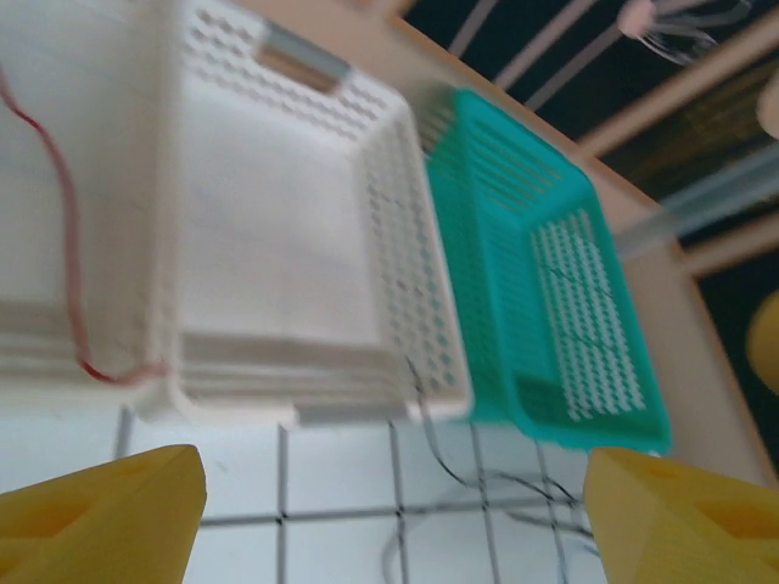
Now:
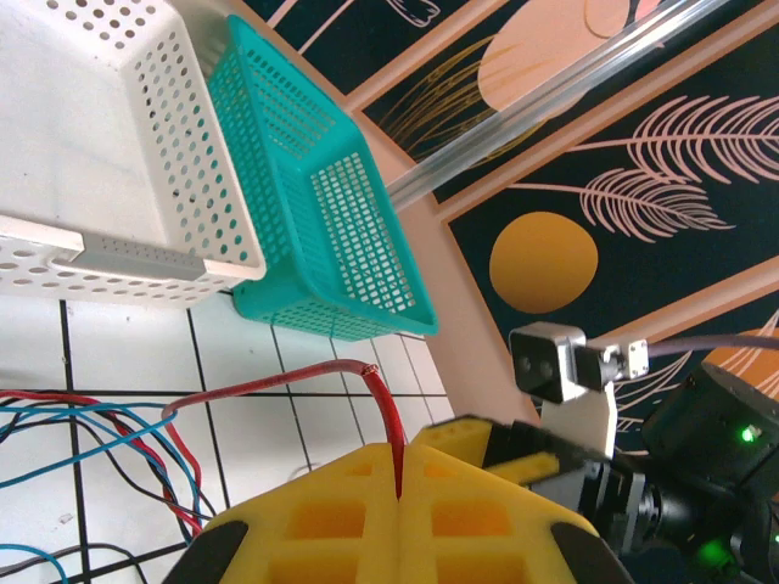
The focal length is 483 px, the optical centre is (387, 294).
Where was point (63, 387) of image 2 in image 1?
[275, 513]
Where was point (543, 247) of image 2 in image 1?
out of view
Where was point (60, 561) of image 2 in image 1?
out of view
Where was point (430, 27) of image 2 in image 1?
[699, 63]
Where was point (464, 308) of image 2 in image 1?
[706, 385]
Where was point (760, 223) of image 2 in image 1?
out of view
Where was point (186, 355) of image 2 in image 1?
[385, 468]
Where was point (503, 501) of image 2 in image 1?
on the gripper
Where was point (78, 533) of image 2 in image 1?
out of view
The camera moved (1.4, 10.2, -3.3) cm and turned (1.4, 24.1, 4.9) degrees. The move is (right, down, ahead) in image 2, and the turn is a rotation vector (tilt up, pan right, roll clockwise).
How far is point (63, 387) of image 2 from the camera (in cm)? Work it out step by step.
Same point in image 1: (275, 513)
Lens distortion: small
Without the rotation = (275, 513) rotated by (-1.4, -24.1, -4.9) degrees = (45, 597)
Shift in y = 597 - 387 = 210 px
Pixels from centre = 597 - 294 = 303 px
Depth = (focal length * move down - pixels from centre * move ahead) / shift = (483 * 10.2 - 303 * (-3.3)) / 210 = (4926.6 - (-999.9)) / 210 = 5926.5 / 210 = 28.2 cm
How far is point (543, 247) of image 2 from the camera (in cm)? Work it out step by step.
Same point in image 1: out of view, so can't triangulate
Depth ~ 82.5 cm
